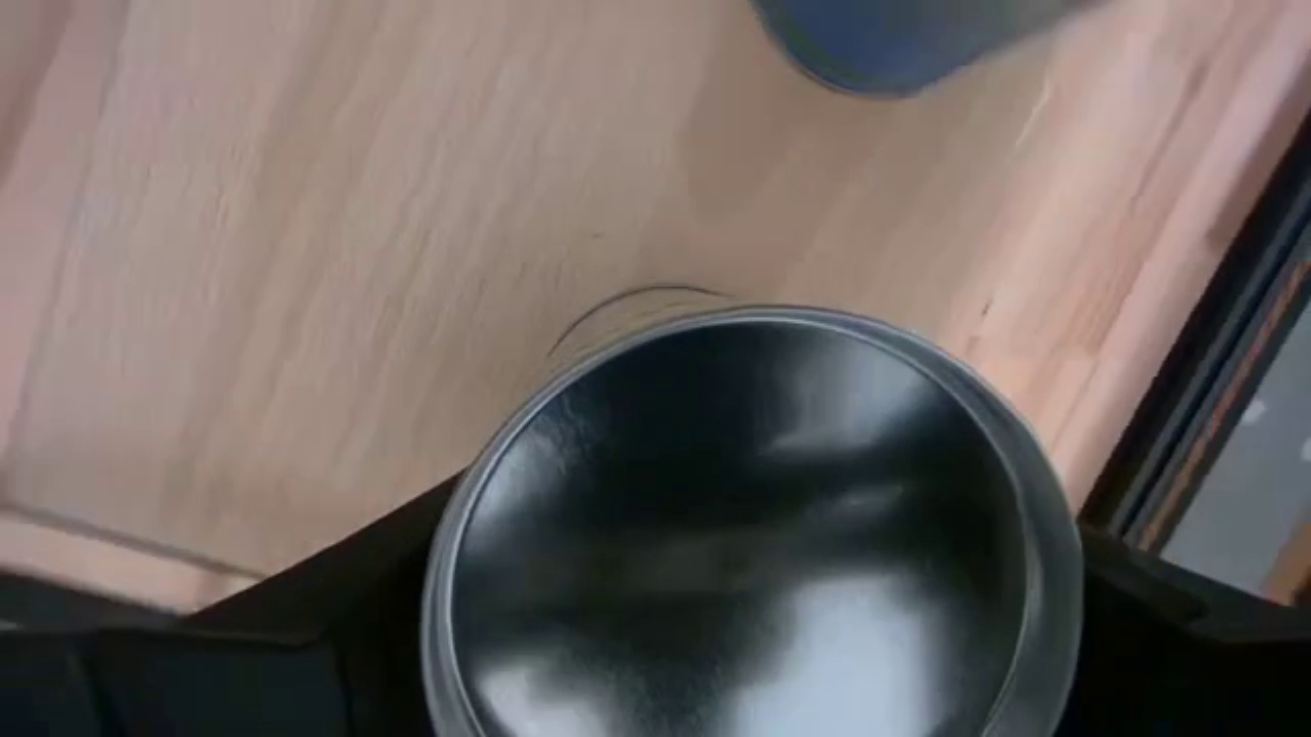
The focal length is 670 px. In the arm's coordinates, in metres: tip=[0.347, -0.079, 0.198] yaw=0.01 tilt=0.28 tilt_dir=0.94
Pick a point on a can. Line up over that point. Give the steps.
Can: pixel (748, 537)
Where the gripper would land: (714, 486)
Offset right in the picture ≈ -0.004 m
Offset up in the picture ≈ 0.003 m
Picture right, in the arm's axes = (cos(yaw), sin(yaw)) = (cos(0.01), sin(0.01)) = (1.000, 0.010)
Picture up, in the arm's axes = (-sin(yaw), cos(yaw)) = (-0.010, 1.000)
Move = offset right × picture right + offset up × picture up = -0.004 × (1.000, 0.010) + 0.003 × (-0.010, 1.000) = (-0.004, 0.003) m
Target = tip + move = (0.347, -0.079) + (-0.004, 0.003) = (0.343, -0.076) m
Distance to move = √((-0.004)² + 0.003²) = 0.005 m
Lined up before moving (within 0.02 m)? 0.005 < 0.02, so yes
